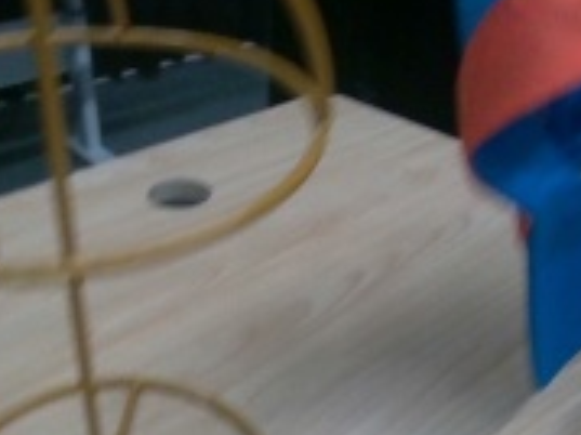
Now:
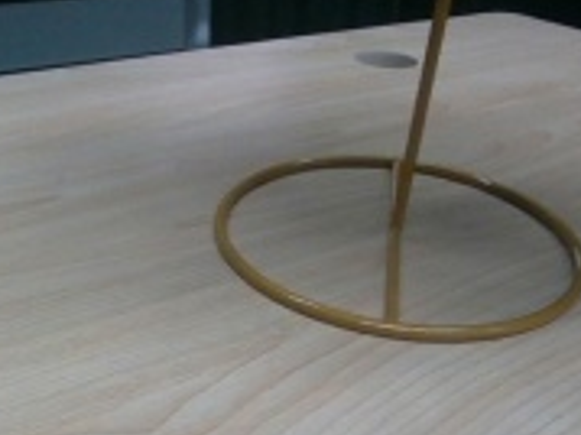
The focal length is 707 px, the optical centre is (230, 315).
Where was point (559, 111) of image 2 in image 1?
[331, 263]
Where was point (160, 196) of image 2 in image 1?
out of view
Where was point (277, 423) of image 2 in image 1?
out of view
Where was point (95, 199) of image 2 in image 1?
out of view
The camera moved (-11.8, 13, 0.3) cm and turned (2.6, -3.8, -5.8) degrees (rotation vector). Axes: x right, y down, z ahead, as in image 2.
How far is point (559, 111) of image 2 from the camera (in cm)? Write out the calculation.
Match in image 1: (331, 263)
Lens distortion: small
Without the rotation = (331, 263) rotated by (-2.6, 3.8, 5.8) degrees = (382, 308)
Parallax in y = 308 - 111 = 197 px
Pixels from centre = 308 - 315 = -7 px
Depth = (focal length * move down - pixels from centre * move ahead) / parallax = (707 * 13 - (-7) * 0.3) / 197 = (9191 - (-2.1)) / 197 = 9193.1 / 197 = 46.7 cm
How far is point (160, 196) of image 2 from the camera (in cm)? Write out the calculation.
Match in image 1: out of view, so can't triangulate
Depth: about 34.1 cm
